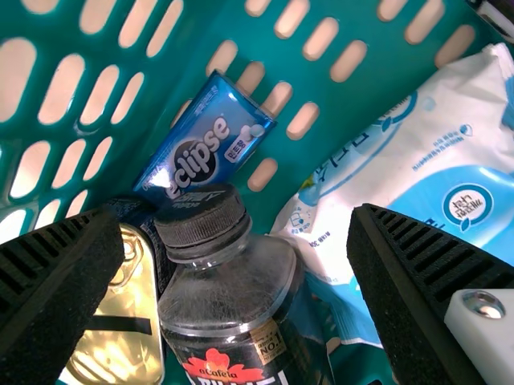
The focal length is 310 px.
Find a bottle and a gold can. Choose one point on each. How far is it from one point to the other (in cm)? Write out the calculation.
Bottle: pixel (239, 324), depth ≈ 12.2 cm
Gold can: pixel (120, 352), depth ≈ 16.2 cm
Gap across the image ≈ 7.2 cm
Depth gap = 16.2 − 12.2 = 4.0 cm
Straight-line distance = √(gap across the image² + depth gap²) = √(7.2² + 4.0²) = 8.2 cm
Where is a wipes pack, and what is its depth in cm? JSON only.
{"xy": [434, 160], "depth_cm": 13.3}
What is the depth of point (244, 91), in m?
0.164
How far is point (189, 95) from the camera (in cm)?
16.9
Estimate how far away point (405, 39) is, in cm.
15.2
